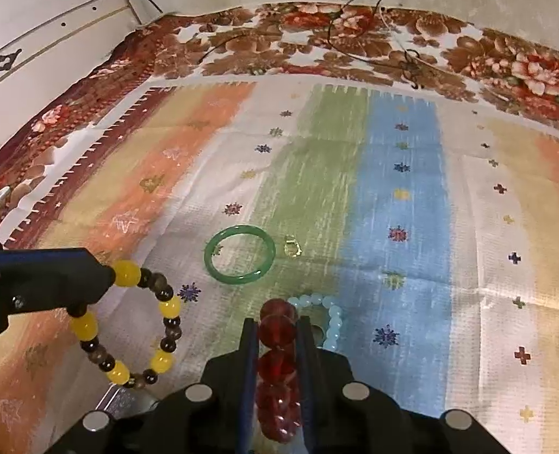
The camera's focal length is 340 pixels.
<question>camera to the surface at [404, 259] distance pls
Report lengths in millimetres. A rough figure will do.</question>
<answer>320 millimetres.</answer>
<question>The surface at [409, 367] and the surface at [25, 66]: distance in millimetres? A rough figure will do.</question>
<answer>1124 millimetres.</answer>
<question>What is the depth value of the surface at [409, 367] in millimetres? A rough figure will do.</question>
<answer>246 millimetres.</answer>
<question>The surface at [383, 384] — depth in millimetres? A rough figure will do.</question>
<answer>239 millimetres.</answer>
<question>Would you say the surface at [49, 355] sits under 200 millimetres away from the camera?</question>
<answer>No.</answer>
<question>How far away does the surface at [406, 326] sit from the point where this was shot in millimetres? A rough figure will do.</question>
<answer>272 millimetres.</answer>
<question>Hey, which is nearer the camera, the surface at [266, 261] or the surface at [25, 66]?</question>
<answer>The surface at [266, 261].</answer>
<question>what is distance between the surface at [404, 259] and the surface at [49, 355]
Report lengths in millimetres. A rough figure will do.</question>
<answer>377 millimetres.</answer>
